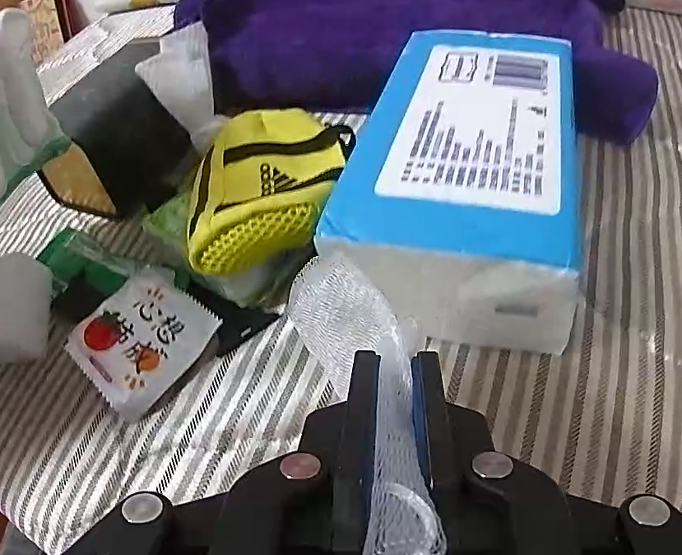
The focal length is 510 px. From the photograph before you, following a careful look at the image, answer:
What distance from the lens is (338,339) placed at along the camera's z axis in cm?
14.5

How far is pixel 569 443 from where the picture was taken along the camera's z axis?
16.3 cm

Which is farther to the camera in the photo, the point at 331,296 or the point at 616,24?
the point at 616,24

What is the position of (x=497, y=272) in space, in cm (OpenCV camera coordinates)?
(4.8, -0.1, 15.3)

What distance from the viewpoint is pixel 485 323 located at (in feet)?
0.581

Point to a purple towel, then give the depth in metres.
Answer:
[331, 26], 0.394 metres

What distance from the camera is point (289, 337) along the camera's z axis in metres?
0.215

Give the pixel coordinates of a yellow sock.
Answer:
(262, 188)

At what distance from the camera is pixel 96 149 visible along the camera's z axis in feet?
0.822

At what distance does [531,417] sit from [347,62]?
0.734 ft

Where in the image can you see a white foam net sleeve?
[360,326]

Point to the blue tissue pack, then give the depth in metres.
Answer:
[467, 163], 0.173 metres

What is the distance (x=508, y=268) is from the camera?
5.87 inches

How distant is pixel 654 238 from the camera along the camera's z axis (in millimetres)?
208

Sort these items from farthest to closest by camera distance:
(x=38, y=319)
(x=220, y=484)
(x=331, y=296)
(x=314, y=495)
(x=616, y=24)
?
(x=616, y=24) → (x=38, y=319) → (x=220, y=484) → (x=331, y=296) → (x=314, y=495)

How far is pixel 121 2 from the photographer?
55.3cm

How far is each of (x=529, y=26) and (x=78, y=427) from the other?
0.403 metres

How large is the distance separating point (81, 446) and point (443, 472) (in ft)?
0.600

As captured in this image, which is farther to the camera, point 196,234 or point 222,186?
point 222,186

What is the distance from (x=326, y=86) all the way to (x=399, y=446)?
255mm

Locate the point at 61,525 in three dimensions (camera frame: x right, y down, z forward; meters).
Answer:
(-0.122, 0.108, 0.175)
